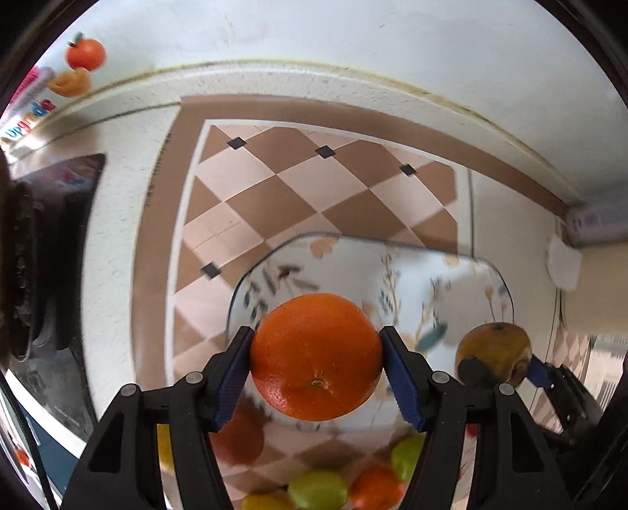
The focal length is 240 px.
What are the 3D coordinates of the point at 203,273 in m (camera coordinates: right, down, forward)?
(-0.097, 0.006, 0.190)

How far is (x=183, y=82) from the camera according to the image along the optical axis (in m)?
0.162

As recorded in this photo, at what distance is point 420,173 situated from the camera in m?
0.215

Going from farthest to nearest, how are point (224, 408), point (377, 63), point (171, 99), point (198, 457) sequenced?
point (171, 99) → point (377, 63) → point (224, 408) → point (198, 457)

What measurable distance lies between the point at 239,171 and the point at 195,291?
0.368 ft

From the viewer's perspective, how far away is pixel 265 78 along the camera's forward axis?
17.2cm

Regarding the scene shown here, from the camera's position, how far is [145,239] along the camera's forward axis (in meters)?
0.184

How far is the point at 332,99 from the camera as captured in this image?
19.9cm

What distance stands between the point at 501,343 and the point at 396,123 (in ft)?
0.740

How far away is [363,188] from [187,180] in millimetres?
163

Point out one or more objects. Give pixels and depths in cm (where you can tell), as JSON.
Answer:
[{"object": "floral glass tray", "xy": [463, 283]}, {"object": "apple", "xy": [494, 353], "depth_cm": 11.4}, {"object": "orange", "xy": [316, 356], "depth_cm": 8.8}]

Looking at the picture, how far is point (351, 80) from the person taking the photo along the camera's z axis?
0.555 feet

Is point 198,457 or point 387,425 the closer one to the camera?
point 198,457

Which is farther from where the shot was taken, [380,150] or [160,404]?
[380,150]

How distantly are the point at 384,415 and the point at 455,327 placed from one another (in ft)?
0.356

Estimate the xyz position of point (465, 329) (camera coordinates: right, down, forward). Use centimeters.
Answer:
(15.2, 6.4, 20.5)

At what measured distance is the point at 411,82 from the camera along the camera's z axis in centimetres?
16.7

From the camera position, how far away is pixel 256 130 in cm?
19.9
